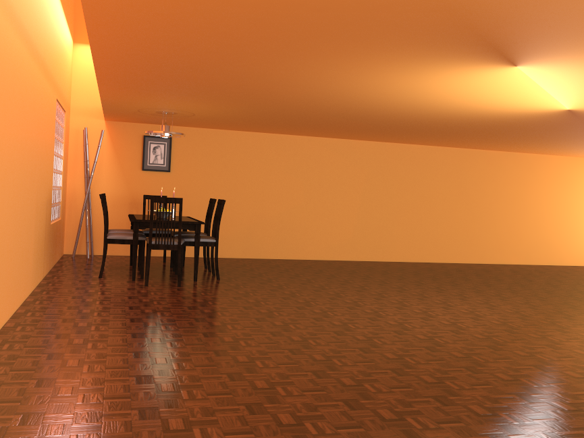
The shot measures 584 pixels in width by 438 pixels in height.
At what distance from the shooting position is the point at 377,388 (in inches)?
109

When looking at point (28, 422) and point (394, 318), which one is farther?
point (394, 318)

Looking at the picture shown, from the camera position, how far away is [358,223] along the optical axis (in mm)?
8550

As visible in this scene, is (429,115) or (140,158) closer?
(429,115)

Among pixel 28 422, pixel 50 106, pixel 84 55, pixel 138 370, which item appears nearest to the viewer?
pixel 28 422

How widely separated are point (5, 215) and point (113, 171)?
13.8 ft

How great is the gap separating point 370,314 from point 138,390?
238 cm

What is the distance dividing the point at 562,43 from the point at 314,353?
2087 millimetres

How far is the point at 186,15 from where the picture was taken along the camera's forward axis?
9.48 feet

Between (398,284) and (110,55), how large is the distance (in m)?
3.81

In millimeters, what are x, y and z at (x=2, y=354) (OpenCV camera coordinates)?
(-1439, 674, 2951)

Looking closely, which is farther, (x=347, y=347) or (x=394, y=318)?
(x=394, y=318)

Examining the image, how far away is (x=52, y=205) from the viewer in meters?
6.16

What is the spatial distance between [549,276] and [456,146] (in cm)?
222

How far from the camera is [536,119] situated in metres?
5.74

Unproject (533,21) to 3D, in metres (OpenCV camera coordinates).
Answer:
(1.11, -0.91, 2.77)

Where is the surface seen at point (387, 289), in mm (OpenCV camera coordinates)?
(934, 689, 5935)

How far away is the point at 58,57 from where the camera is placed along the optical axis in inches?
227

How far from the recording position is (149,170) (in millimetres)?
7675

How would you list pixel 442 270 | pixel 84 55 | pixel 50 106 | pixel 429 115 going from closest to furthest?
pixel 50 106 → pixel 429 115 → pixel 84 55 → pixel 442 270

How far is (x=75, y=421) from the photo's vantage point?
2.17 m

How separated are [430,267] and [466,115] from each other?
301 centimetres

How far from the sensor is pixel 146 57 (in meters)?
3.82
